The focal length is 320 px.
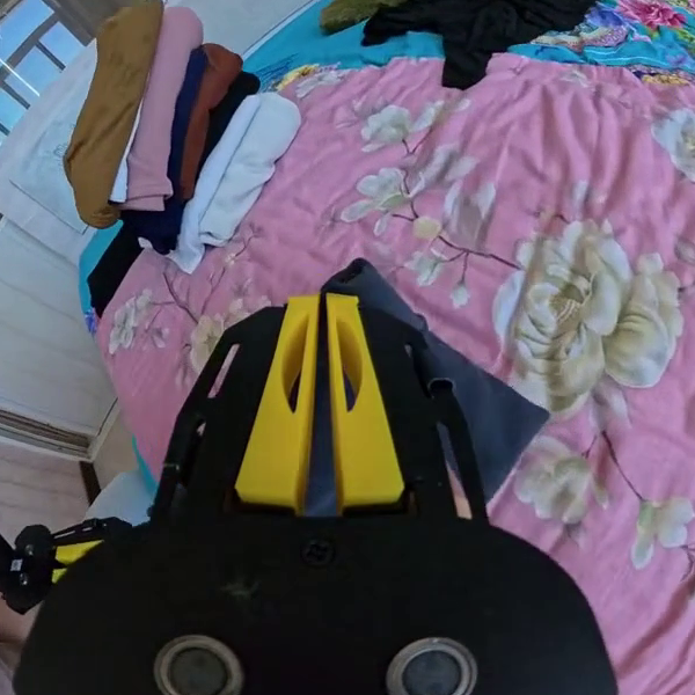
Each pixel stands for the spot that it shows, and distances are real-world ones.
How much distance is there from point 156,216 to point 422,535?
466 mm

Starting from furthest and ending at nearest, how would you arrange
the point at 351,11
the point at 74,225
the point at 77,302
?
the point at 77,302
the point at 74,225
the point at 351,11

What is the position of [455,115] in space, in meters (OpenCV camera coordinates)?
(0.135, -0.266, 0.307)

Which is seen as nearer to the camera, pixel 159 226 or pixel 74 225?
pixel 159 226

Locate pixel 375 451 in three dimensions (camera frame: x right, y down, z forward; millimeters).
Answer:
(6, 23, 71)

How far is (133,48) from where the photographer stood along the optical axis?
213 mm

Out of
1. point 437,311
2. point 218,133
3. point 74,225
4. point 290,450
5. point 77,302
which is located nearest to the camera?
point 290,450

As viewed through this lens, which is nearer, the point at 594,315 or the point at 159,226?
the point at 594,315

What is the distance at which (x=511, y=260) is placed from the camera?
0.810 feet

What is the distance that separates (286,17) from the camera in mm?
773

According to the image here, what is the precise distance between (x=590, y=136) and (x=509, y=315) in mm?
205

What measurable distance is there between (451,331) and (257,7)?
1.308 metres

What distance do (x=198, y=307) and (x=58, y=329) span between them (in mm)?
1046

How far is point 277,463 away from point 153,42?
0.449 meters

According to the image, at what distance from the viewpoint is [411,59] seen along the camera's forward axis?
0.395 meters

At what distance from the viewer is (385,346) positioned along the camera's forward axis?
0.310 feet

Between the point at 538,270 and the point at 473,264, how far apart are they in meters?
0.056

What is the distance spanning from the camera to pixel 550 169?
23.9 cm

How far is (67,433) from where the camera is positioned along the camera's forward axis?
1.183m

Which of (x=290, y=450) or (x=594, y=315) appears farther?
(x=594, y=315)

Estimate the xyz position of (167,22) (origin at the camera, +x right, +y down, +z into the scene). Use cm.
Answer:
(-21.3, -38.3, 21.9)

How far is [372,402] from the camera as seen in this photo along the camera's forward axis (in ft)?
0.263

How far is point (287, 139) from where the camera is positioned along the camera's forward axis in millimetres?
429
